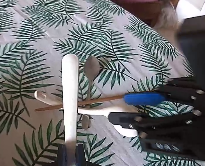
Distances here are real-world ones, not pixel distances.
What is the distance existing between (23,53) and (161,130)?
28.7cm

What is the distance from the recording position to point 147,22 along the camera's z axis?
1238mm

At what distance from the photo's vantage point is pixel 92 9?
0.51m

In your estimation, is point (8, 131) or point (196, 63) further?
point (8, 131)

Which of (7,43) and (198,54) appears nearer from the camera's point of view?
(198,54)

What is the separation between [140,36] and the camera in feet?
1.51

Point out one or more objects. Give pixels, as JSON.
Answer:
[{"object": "white spoon", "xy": [70, 96]}]

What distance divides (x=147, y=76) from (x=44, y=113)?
21.5cm

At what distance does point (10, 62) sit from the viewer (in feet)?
1.00

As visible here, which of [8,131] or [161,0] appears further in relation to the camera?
[161,0]

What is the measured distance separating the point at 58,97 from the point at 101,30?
0.758ft

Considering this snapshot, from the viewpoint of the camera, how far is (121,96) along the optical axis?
0.30 metres

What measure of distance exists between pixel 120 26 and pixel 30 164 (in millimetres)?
404

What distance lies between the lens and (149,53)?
16.26 inches

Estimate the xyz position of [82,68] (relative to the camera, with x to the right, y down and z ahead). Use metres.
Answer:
(-0.037, -0.028, 0.331)

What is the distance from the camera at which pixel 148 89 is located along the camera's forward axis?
0.34 m

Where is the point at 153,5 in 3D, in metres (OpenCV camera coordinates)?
(0.373, -0.552, 1.146)

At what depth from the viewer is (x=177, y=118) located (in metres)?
0.16
